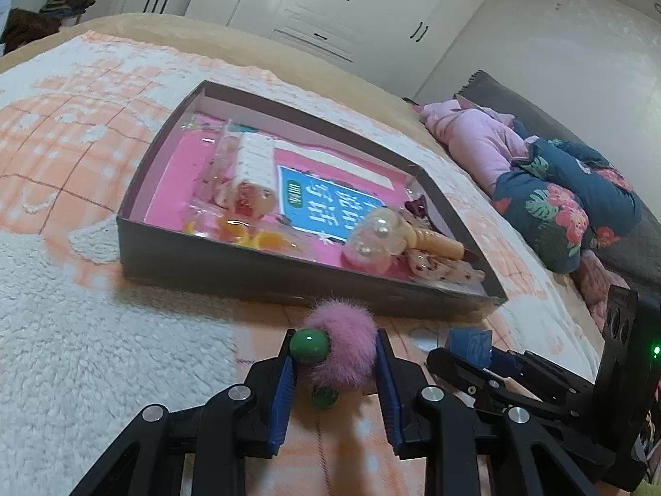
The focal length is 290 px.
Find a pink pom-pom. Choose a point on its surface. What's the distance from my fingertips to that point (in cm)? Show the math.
Where the fingertips would meet: pixel (334, 345), depth ≈ 13.1 cm
Pink pom-pom: pixel (349, 325), depth ≈ 10.3 cm
Ahead = object depth - fingertip depth = 10.3 - 13.1 = -2.8 cm
Right of the fingertips ≈ 0.5 cm
Down from the fingertips ≈ -1.5 cm
Distance = √(ahead² + right² + down²) = √((-2.8)² + 0.5² + (-1.5)²) = 3.2 cm
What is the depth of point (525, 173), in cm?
72.7
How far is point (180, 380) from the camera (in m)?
0.100
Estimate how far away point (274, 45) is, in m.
1.003
